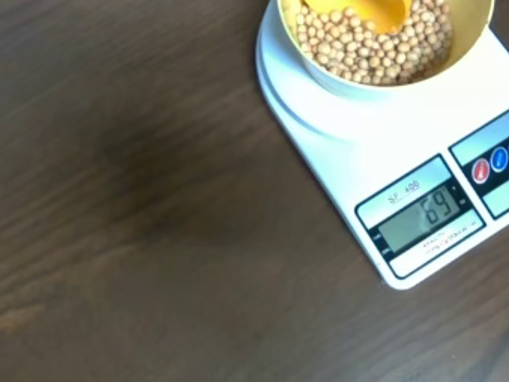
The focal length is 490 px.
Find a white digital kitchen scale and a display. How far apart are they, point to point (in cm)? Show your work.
White digital kitchen scale: at (434, 161), depth ≈ 31.2 cm
Display: at (412, 224), depth ≈ 31.0 cm
Difference across the image ≈ 4.3 cm
Depth difference = 31.2 − 31.0 = 0.2 cm
Distance = √(difference across the image² + depth difference²) = √(4.3² + 0.2²) = 4.3 cm
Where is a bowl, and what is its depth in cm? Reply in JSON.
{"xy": [475, 21], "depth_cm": 27.8}
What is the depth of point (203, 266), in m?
0.329
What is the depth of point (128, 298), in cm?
32.8
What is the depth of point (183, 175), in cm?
34.2
